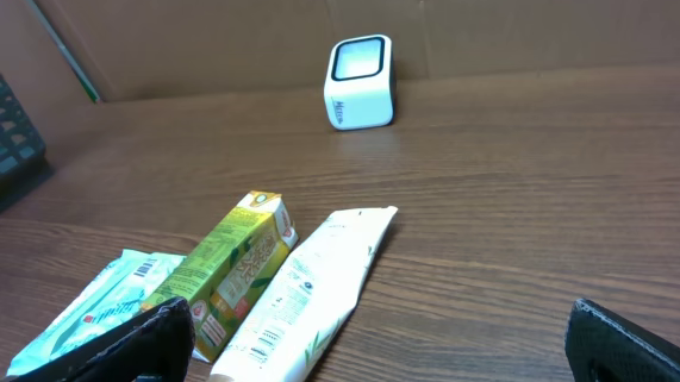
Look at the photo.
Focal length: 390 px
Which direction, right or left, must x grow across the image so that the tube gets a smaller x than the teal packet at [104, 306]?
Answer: left
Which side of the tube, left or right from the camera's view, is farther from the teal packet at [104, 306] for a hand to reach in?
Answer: right
